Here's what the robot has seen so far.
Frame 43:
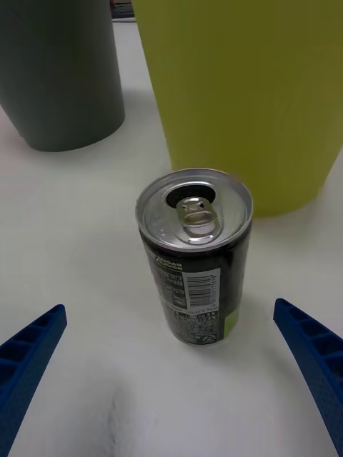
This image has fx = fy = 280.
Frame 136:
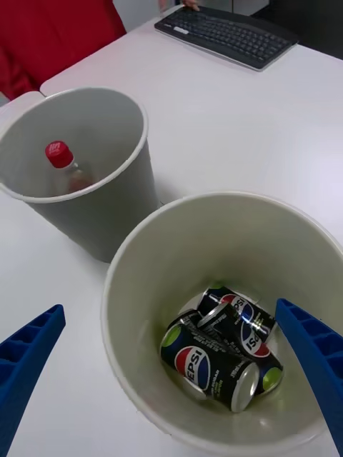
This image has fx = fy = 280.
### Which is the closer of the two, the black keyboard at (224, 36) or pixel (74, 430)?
Pixel (74, 430)

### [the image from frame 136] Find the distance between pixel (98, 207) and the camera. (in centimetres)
33.9 cm

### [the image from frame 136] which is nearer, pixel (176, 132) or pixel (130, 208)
Pixel (130, 208)

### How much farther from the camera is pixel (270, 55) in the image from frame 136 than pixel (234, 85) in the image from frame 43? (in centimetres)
57.1 cm

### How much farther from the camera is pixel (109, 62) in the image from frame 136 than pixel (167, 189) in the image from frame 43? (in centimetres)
73.1 cm

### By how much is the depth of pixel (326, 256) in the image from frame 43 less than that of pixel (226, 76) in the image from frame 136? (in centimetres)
52.5 cm

